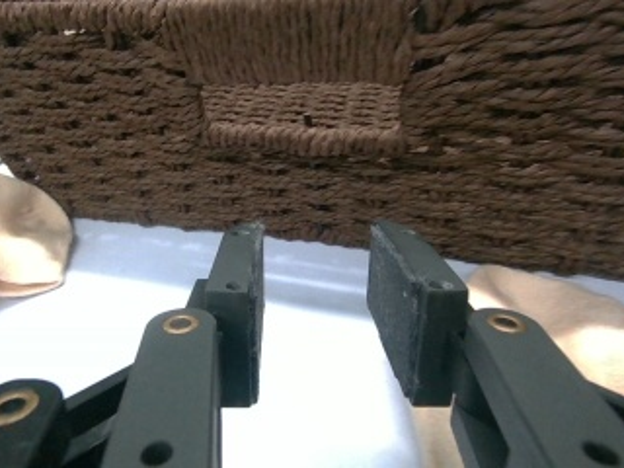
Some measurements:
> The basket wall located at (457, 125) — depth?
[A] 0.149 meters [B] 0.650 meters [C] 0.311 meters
[A]
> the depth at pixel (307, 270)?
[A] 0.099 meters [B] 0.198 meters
[B]
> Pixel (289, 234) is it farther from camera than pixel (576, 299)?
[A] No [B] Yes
[B]
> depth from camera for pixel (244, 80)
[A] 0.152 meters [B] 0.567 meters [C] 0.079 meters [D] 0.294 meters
[A]
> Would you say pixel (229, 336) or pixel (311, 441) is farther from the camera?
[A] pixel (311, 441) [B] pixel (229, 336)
[A]
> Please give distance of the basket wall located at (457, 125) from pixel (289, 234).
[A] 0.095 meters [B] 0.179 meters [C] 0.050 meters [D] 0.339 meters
[A]
